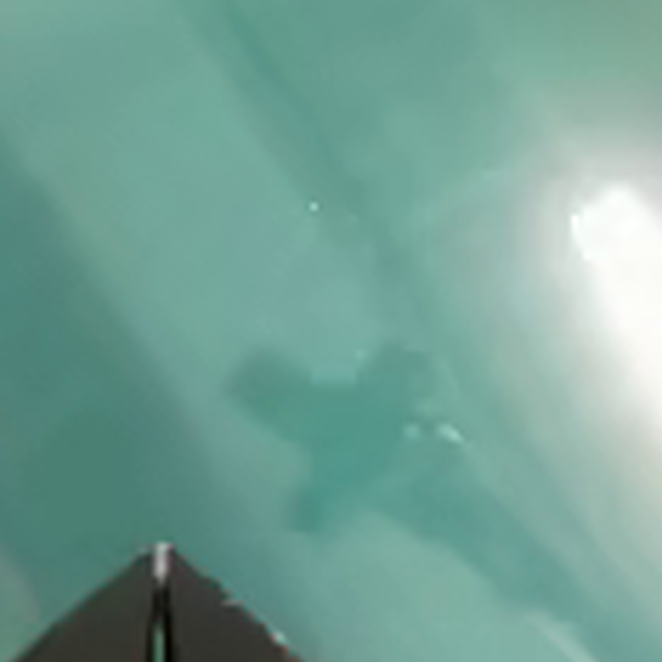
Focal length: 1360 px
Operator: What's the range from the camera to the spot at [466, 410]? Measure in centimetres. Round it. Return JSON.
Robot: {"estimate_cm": 54}
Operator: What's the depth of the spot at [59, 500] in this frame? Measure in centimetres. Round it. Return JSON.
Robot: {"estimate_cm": 48}
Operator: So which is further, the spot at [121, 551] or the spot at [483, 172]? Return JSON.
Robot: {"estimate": "spot at [483, 172]"}
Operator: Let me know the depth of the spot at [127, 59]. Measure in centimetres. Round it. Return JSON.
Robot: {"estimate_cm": 56}
